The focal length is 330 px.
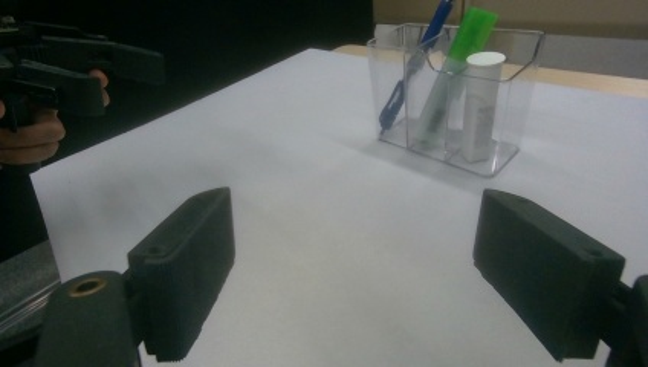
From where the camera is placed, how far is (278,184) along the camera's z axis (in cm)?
32.6

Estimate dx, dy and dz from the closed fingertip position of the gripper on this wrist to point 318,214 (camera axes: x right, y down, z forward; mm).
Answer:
(-13, 20, 170)

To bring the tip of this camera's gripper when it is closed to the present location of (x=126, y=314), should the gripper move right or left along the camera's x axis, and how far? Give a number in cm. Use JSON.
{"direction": "left", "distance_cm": 4.0}

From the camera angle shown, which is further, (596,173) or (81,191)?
(81,191)

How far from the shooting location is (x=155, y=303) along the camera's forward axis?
2.42 inches

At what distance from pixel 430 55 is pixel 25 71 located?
0.295 metres

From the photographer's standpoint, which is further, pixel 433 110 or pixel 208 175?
pixel 208 175

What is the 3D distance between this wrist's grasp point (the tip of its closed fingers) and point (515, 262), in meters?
0.051

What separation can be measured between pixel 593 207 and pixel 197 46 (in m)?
0.964

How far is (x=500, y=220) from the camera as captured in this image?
8.4cm

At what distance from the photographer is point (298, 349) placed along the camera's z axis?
7.64 inches

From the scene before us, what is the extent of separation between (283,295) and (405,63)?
20.4 cm

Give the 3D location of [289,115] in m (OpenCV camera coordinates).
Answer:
(-0.045, -0.090, 0.441)

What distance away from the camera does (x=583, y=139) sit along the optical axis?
29.7 cm

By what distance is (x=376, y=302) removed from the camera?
0.688 ft

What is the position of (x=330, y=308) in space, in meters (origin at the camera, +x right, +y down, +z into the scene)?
(0.005, 0.079, 0.211)

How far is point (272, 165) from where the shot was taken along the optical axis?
0.353 m

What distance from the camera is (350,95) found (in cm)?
45.5

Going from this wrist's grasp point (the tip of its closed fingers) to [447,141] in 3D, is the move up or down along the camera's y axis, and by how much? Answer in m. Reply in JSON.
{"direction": "up", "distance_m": 0.043}

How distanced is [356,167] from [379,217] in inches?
2.89

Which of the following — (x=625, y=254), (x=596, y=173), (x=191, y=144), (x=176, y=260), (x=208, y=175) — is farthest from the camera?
(x=191, y=144)

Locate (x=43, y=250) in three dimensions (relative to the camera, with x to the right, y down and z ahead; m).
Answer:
(-1.166, 0.277, 1.374)

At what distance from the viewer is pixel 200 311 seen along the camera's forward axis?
7.2 cm

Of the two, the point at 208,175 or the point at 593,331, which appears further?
the point at 208,175

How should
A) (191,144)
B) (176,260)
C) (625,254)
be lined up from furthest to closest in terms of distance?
(191,144)
(625,254)
(176,260)

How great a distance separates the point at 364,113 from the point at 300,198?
0.160 m

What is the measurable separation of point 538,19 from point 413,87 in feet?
5.002
